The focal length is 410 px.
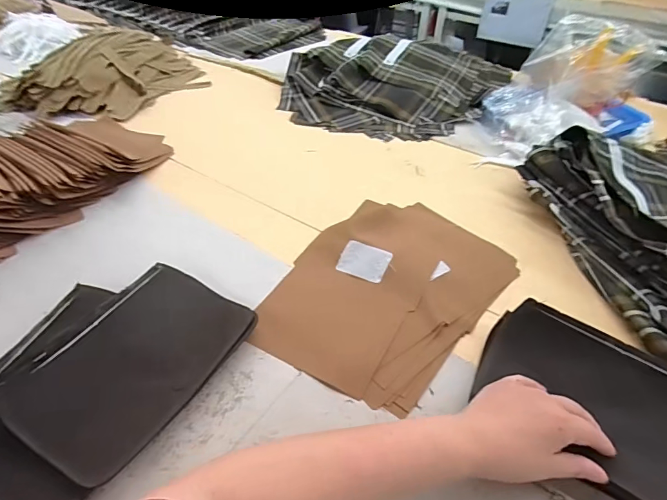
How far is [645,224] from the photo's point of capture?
53.1 cm

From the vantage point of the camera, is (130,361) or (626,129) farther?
(626,129)

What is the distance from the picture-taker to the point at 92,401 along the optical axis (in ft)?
1.275

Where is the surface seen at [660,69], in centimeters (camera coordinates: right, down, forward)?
(130.9, -72.1, 164.3)

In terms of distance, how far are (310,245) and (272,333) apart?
15.7 cm

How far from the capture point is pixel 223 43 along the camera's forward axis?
118.6 cm

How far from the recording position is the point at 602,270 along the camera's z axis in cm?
55.3

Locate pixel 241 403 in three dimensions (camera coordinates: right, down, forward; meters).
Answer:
(-0.095, 0.160, 0.427)

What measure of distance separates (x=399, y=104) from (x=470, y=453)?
0.733m

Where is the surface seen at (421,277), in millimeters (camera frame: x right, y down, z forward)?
(115, 36, 536)

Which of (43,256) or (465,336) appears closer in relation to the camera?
(465,336)

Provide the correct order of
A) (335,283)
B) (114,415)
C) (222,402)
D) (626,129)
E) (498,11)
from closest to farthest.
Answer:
(114,415), (222,402), (335,283), (626,129), (498,11)

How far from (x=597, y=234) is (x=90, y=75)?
3.267 feet

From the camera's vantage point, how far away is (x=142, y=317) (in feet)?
1.489

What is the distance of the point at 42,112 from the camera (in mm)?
854

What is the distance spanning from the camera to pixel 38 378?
1.286ft

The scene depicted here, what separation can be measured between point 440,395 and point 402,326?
0.087 meters

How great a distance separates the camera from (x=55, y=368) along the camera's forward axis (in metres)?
0.402

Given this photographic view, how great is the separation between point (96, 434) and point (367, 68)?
836 mm

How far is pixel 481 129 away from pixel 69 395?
0.803 meters

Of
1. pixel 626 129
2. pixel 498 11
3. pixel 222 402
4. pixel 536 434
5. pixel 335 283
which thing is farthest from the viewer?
pixel 498 11

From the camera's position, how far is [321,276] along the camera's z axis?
54.9 cm

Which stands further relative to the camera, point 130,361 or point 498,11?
point 498,11
